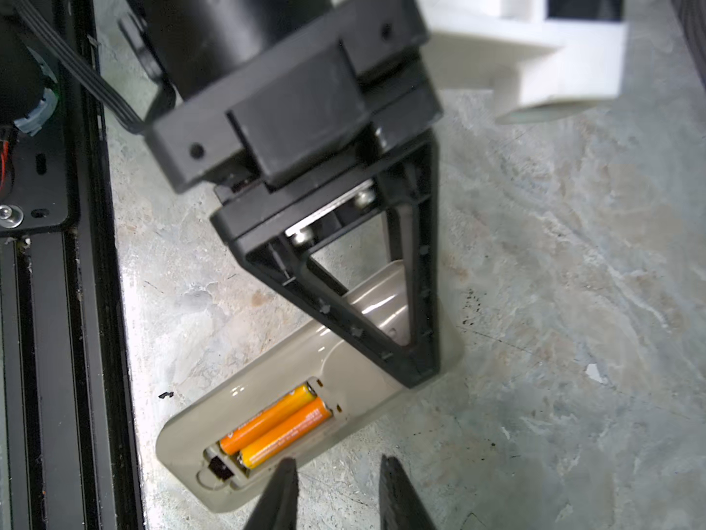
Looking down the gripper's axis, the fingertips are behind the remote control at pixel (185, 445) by 3.1 cm.
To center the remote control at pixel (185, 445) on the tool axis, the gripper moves 6.0 cm left and 2.6 cm down.
